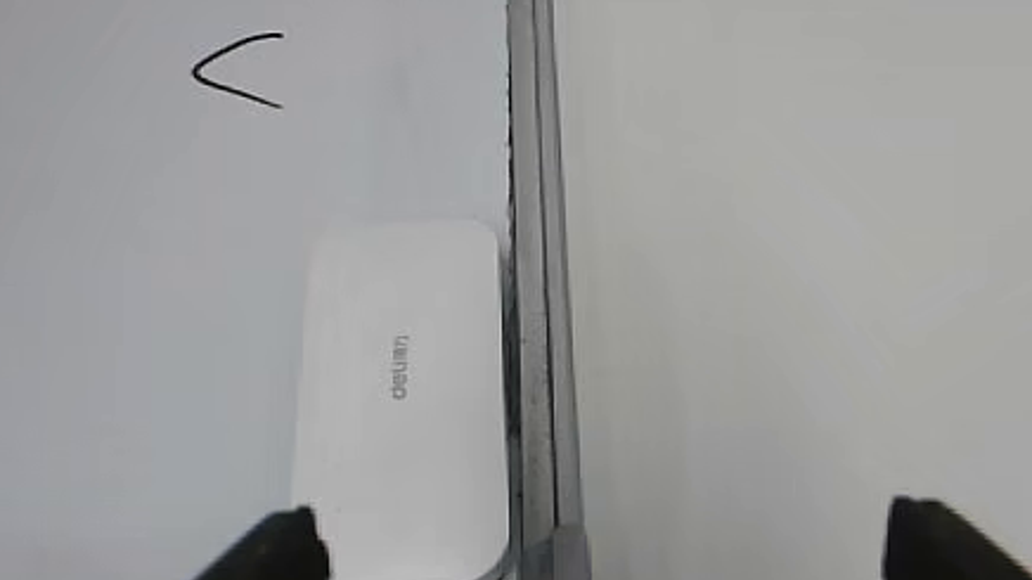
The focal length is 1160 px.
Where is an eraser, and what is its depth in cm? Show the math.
Pixel: (405, 408)
Edge pixels: (297, 430), (507, 430)
Size in pixels = 507 − 297 = 210 px
Real size ≈ 6.4 cm
Distance = focal length × real size ÷ size in pixels = 1160 × 6.4 ÷ 210 = 35.4 cm
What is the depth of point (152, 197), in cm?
43.2
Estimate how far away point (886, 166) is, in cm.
44.8
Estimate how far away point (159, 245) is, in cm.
42.0
